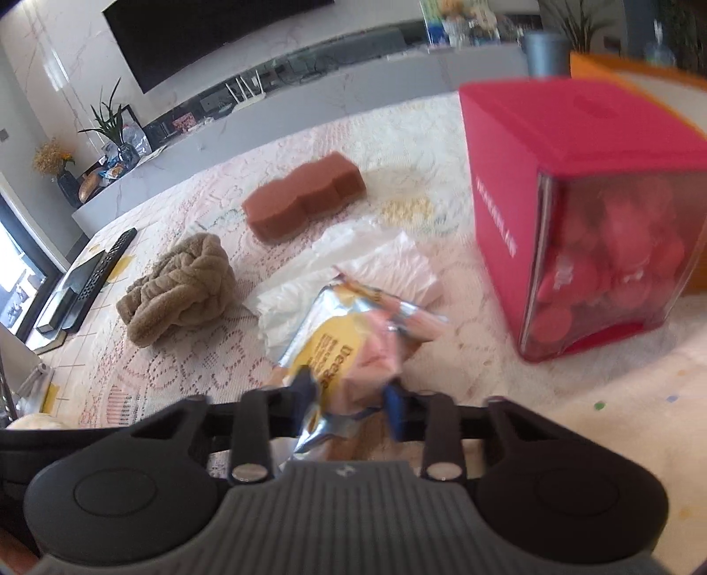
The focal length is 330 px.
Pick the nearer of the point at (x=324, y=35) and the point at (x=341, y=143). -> point at (x=341, y=143)
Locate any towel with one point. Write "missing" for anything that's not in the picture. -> (x=181, y=287)
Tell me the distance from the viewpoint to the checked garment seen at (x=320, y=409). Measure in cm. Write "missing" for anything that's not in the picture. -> missing
